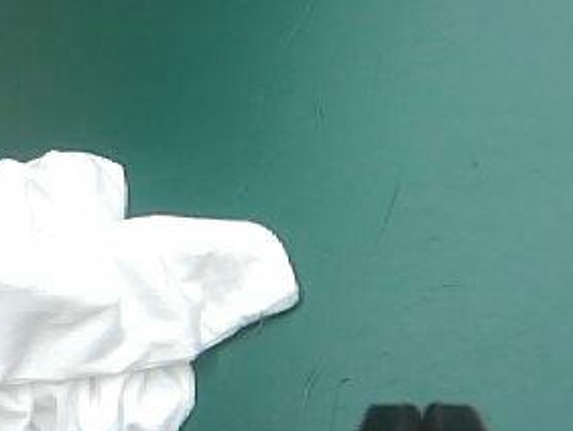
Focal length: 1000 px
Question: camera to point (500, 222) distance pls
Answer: 41.4 centimetres

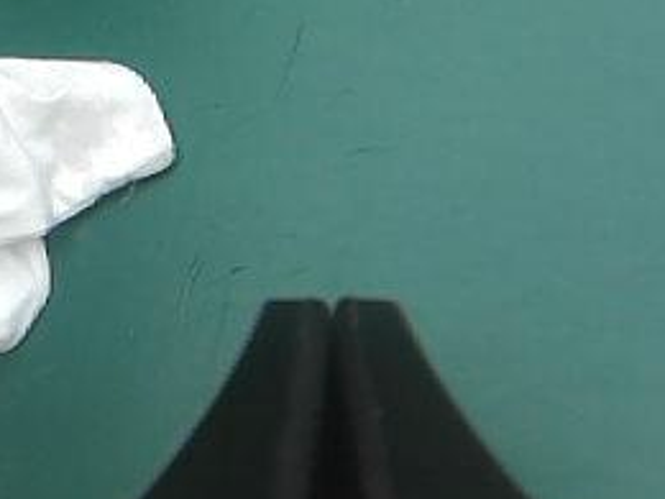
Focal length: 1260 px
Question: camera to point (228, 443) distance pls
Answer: 9.4 centimetres

